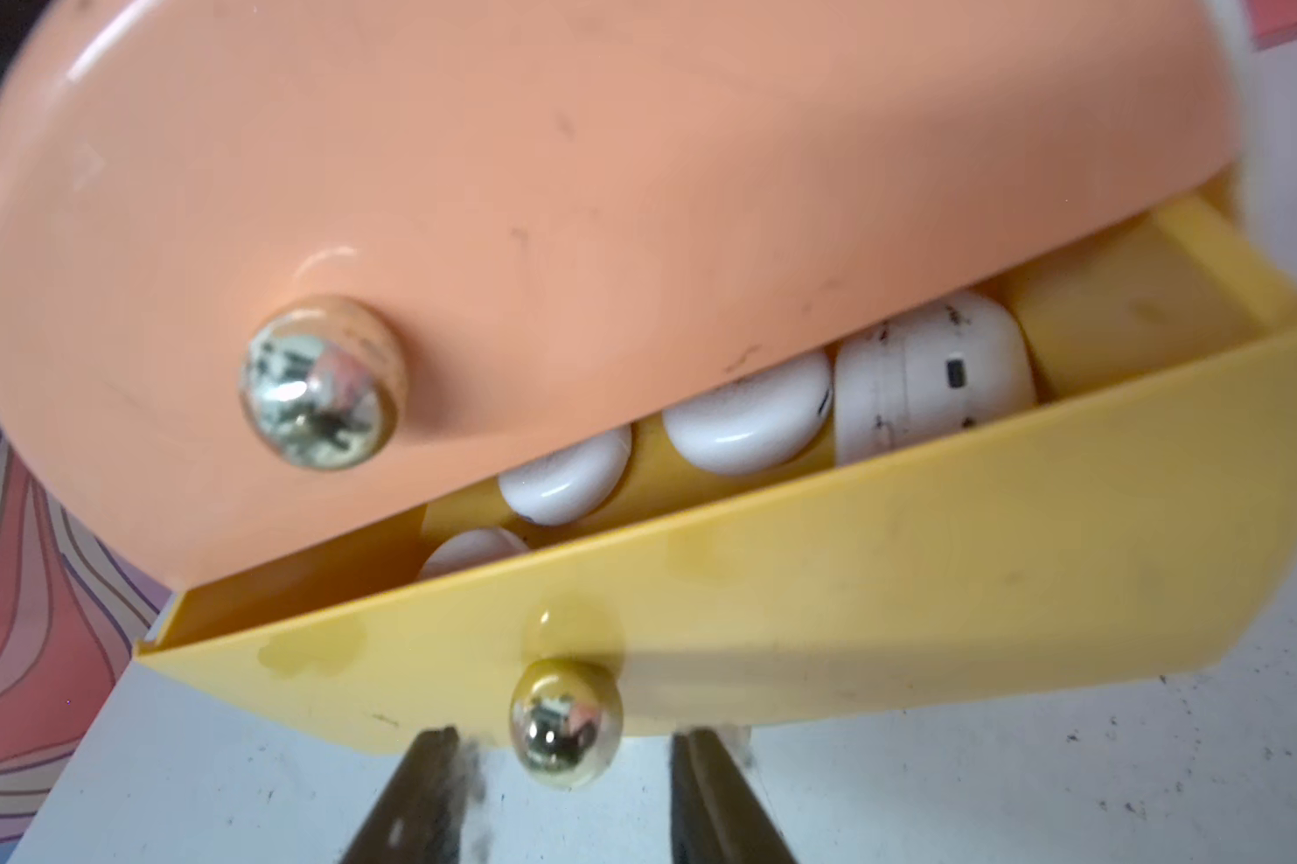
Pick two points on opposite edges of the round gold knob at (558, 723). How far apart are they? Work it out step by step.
Real size ≈ 2.5 cm
Edge pixels: (510, 720), (622, 728)
Size in the image = √((622 - 510)² + (728 - 720)²) = 112 px
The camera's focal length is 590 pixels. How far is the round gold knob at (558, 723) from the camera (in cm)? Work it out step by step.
Distance from the camera = focal length · real size / size in the image = 590 · 2.5 / 112 = 13.2 cm
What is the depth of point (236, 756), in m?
0.392
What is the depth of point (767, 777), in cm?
21.7
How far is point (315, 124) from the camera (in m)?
0.062
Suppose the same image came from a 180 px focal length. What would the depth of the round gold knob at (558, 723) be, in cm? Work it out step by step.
Distance from the camera = focal length · real size / size in the image = 180 · 2.5 / 112 = 4.0 cm
